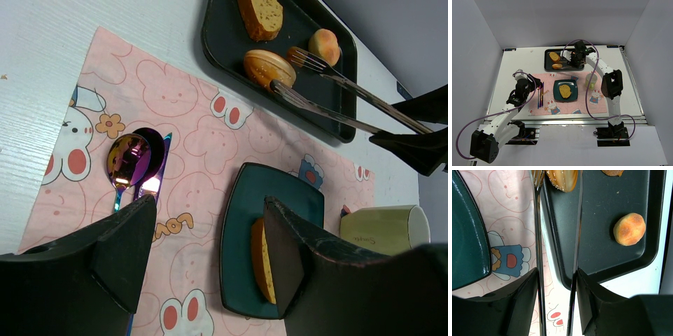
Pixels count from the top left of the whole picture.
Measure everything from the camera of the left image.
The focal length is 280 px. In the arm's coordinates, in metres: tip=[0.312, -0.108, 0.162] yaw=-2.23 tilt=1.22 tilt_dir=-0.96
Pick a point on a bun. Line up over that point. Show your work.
Bun: pixel (270, 68)
Spot straight below the gripper: (120, 215)
Gap right in the picture: about 0.154 m
Gap up in the picture: about 0.189 m
Picture right, in the arm's axes = (cos(yaw), sin(yaw)) = (cos(-2.23), sin(-2.23)) = (-0.612, -0.790)
Picture up, in the arm's axes = (-sin(yaw), cos(yaw)) = (0.790, -0.612)
Move = gap right * picture right + gap up * picture up = 0.154 * (-0.612, -0.790) + 0.189 * (0.790, -0.612) = (0.055, -0.237) m
Target = tip + move = (0.312, -0.108) + (0.055, -0.237) = (0.367, -0.345) m
Distance to move = sqrt(0.055^2 + (-0.237)^2) = 0.243 m
Already lined up (within 0.02 m)? 0.243 >= 0.02, so no
